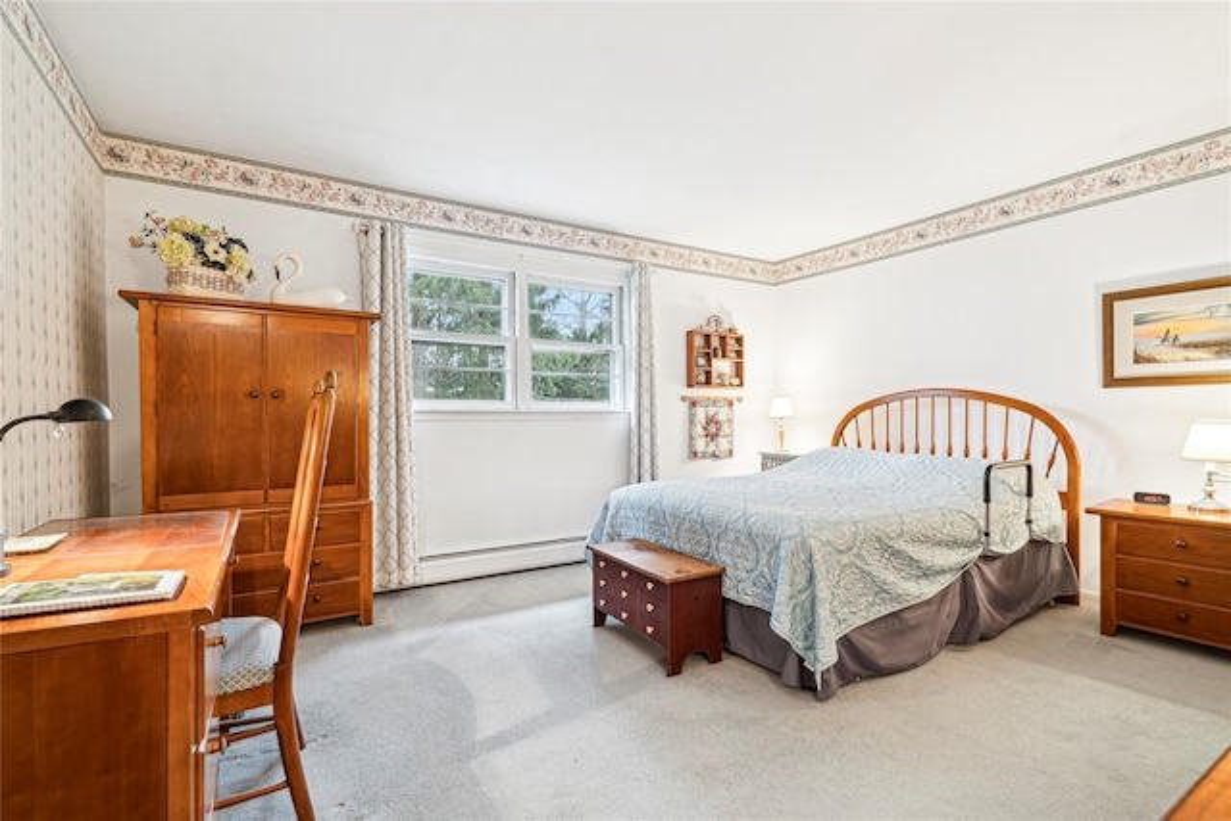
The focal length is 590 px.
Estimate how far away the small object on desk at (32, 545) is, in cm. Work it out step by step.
Edge pixels: (5, 544), (65, 537)
Real size ~ 16.3 cm
Size in pixels = sqrt((65 - 5)**2 + (544 - 537)**2) = 60 px
Depth = focal length * real size / size in pixels = 590 * 16.3 / 60 = 160.3 cm
